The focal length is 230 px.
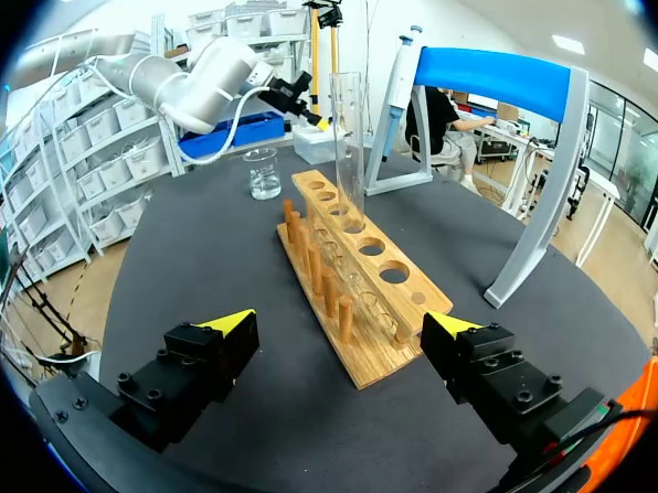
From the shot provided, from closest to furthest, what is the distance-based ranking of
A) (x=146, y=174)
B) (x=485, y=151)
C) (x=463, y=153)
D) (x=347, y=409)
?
(x=347, y=409), (x=146, y=174), (x=463, y=153), (x=485, y=151)

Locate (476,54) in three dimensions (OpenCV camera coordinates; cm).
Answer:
(17.5, -22.9, 16.4)

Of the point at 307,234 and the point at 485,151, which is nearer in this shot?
the point at 307,234

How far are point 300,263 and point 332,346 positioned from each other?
0.106m

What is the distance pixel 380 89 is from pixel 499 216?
2543mm

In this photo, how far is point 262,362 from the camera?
0.191 meters

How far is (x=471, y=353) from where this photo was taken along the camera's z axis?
0.200 ft

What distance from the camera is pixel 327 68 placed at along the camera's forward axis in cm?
183.0

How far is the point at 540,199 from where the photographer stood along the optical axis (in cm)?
14.9

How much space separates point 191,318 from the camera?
0.743 feet

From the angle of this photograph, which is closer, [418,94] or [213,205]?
[418,94]

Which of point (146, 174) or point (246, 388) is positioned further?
point (146, 174)

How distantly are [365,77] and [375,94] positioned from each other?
0.246 meters

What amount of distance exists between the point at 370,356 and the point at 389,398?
4.2 cm

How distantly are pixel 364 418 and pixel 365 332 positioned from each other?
7.9 centimetres

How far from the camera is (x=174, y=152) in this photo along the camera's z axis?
1386 mm

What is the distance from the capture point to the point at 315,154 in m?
0.527

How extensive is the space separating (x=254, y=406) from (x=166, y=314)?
16.0cm

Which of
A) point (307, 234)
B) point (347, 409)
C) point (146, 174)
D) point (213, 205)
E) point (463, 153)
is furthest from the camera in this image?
point (463, 153)

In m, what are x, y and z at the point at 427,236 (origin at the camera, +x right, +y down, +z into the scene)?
(0.141, -0.013, 0.313)

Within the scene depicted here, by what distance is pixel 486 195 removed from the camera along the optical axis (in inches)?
75.30

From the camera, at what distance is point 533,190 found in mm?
1667

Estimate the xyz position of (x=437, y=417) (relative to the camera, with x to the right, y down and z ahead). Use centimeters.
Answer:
(8.6, 14.3, 13.8)
